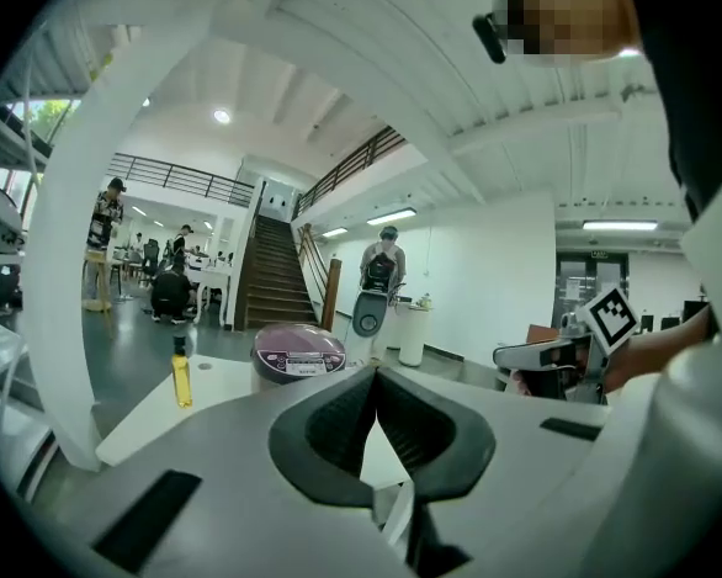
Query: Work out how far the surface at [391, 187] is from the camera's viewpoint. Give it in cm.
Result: Depth: 242.0cm.
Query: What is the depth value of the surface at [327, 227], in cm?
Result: The surface at [327, 227] sits about 539.7cm away.
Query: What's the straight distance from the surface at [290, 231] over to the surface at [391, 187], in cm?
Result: I'd say 433.7cm.
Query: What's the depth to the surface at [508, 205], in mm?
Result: Roughly 2037mm.
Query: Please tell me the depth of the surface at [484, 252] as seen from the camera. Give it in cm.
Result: Estimated at 232.0cm.
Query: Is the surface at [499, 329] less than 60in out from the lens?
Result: No.
